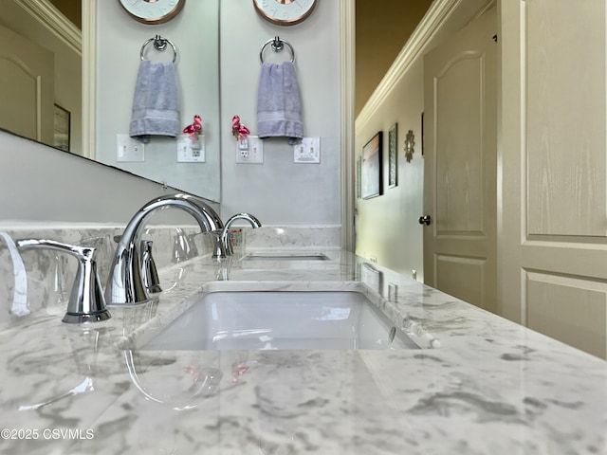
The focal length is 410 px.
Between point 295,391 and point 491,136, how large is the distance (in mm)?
2073

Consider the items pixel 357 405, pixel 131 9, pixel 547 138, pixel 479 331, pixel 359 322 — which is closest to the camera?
pixel 357 405

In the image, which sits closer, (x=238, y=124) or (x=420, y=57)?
(x=238, y=124)

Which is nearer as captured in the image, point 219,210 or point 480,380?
point 480,380

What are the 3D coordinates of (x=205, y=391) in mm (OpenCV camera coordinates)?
(-63, 105, 264)

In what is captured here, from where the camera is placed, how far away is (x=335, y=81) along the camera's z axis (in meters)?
1.79

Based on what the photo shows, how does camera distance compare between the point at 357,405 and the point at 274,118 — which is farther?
the point at 274,118

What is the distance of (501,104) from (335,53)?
0.72 m

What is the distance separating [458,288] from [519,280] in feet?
2.53

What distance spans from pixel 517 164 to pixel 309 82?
905 mm

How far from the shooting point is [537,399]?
0.25 m

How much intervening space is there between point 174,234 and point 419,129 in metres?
2.66

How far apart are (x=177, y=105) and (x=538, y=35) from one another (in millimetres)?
1298

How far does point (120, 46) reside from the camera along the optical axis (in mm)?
938

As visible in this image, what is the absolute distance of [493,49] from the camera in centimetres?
202

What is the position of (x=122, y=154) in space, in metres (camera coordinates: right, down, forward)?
(-0.42, -0.17, 0.97)

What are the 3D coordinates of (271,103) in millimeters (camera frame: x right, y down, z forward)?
(-131, -510, 1698)

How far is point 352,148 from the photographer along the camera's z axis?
180 cm

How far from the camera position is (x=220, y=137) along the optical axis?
1767 mm

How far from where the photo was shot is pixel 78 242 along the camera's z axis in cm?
57

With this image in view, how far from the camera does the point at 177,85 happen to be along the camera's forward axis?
141cm

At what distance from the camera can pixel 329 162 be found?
70.9 inches

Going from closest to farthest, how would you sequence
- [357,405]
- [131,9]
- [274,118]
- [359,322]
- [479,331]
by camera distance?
[357,405] < [479,331] < [359,322] < [131,9] < [274,118]
